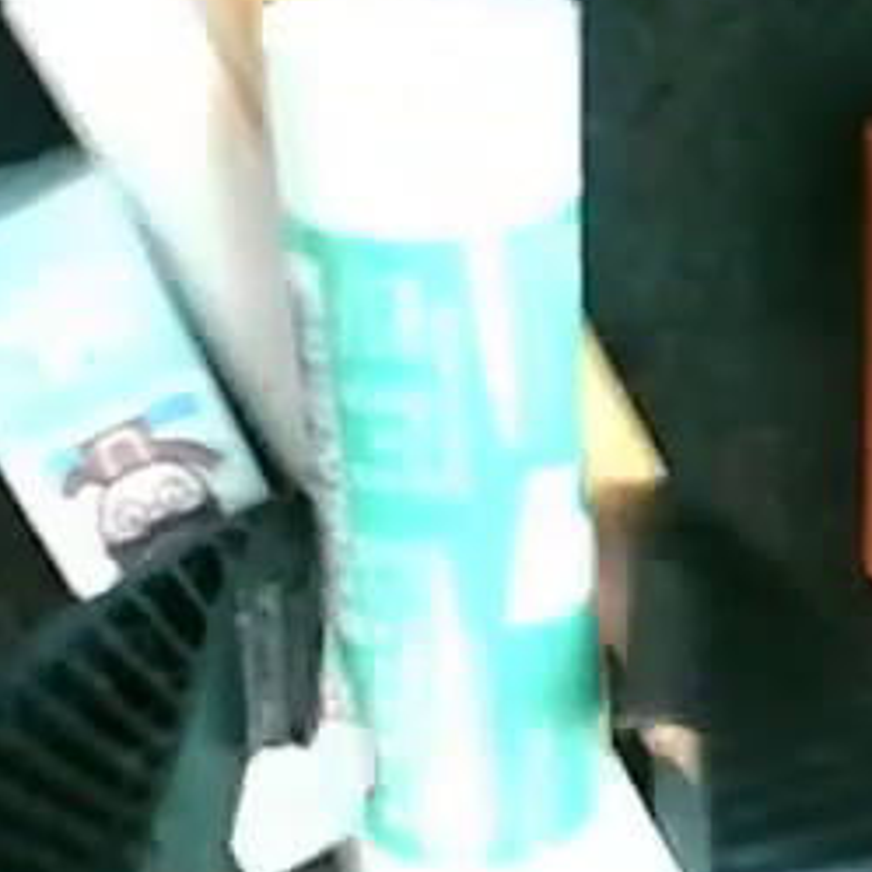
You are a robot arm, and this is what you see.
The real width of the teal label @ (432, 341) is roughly 2 cm.
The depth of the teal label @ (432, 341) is 11 cm.
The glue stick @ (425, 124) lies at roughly 11 cm from the camera.
